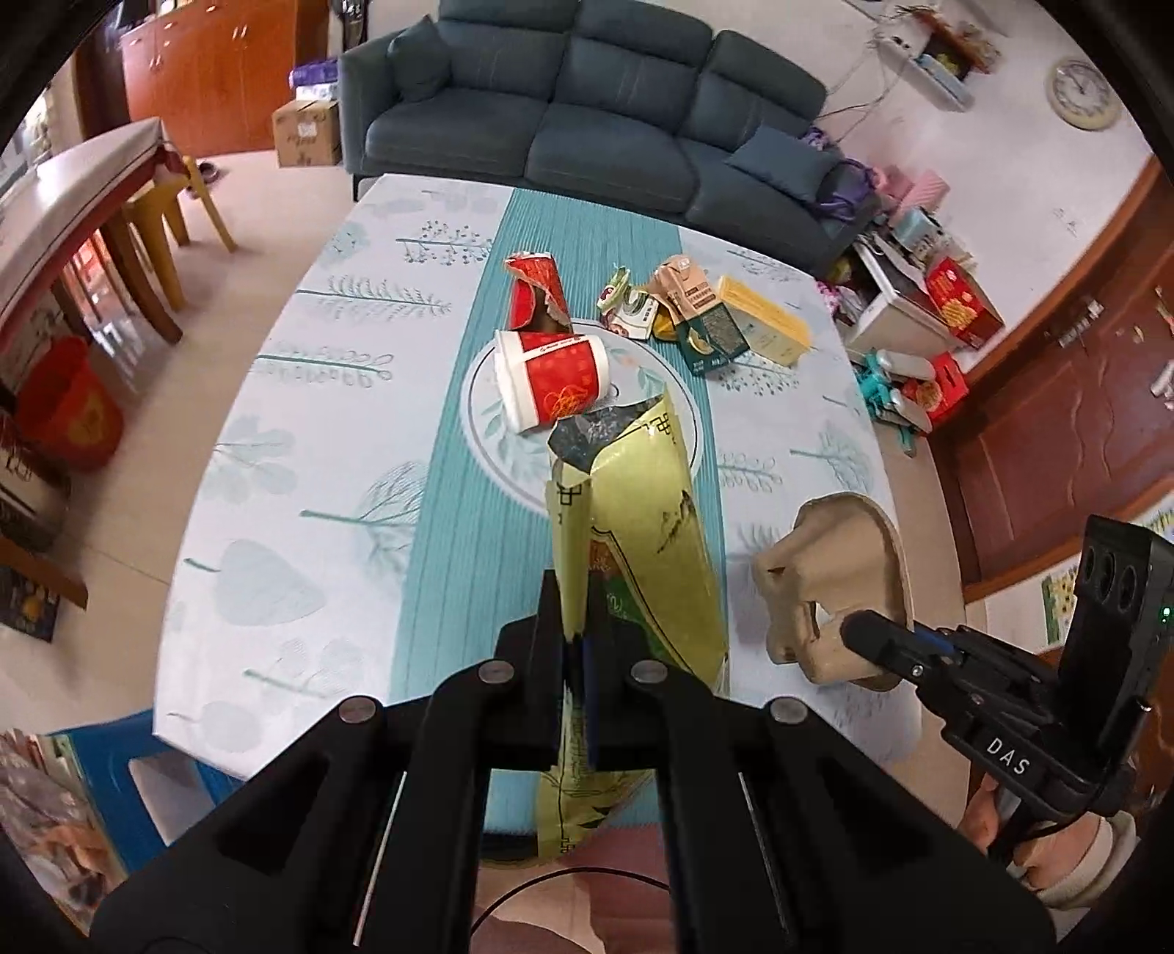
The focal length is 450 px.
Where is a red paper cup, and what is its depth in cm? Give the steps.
Pixel: (548, 376)
Edges: (497, 383), (607, 361)
Apparent size = √((607 - 497)² + (383 - 361)²) = 112 px
Actual size ≈ 8.9 cm
Depth = focal length × actual size / apparent size = 450 × 8.9 / 112 = 35.8 cm
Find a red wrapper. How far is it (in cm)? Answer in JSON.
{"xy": [536, 303], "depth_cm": 37.3}
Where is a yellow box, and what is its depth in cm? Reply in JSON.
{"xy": [780, 336], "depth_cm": 45.1}
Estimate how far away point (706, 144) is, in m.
1.625
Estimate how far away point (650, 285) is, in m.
0.429
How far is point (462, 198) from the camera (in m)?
0.516
